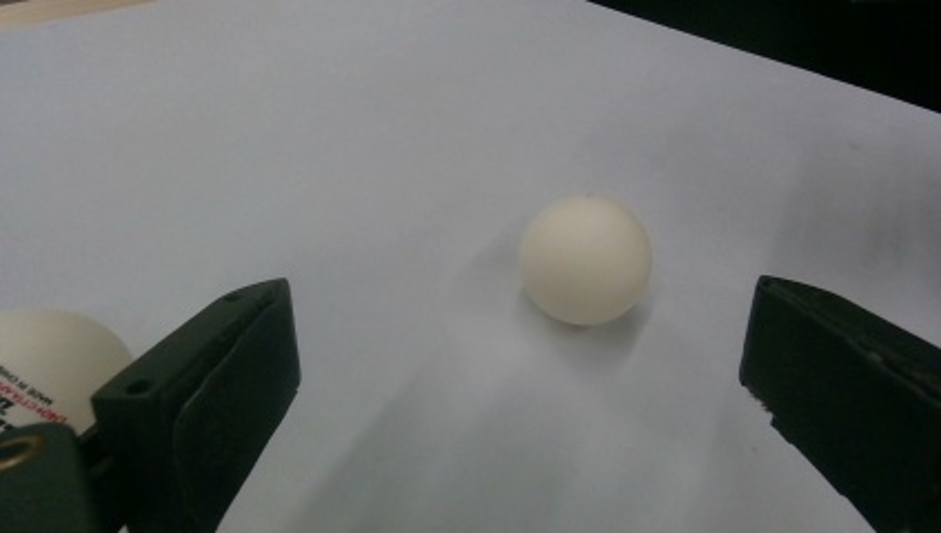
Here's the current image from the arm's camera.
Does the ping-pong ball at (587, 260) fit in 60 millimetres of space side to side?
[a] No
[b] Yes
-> b
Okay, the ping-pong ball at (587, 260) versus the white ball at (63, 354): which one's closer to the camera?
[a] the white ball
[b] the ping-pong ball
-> a
